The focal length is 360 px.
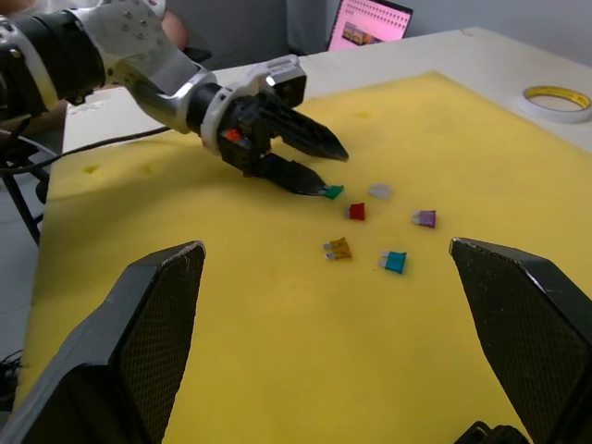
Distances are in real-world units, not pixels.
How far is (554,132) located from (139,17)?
47.8 centimetres

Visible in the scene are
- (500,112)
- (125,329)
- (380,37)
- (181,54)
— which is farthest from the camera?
(380,37)

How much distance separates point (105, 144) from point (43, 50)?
15.8 cm

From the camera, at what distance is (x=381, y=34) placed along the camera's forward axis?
1019 mm

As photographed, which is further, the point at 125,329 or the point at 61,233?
the point at 61,233

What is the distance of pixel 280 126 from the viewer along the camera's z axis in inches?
11.86

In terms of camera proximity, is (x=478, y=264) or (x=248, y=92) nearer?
(x=478, y=264)

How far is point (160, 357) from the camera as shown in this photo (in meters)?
0.071

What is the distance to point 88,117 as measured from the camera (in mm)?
470

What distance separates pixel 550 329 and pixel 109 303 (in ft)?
0.262

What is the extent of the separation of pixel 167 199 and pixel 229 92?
0.110m

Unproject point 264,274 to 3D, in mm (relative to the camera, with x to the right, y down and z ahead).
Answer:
(-23, 39, 262)

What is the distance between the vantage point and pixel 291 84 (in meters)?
0.338

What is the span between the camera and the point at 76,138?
1.409ft

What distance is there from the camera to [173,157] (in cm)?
38.3

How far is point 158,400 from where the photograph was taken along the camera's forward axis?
0.070 m

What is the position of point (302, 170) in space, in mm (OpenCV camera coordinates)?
(6, -47, 344)

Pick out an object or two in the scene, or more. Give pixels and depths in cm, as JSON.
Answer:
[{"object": "green fuse", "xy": [332, 191], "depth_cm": 33.0}]
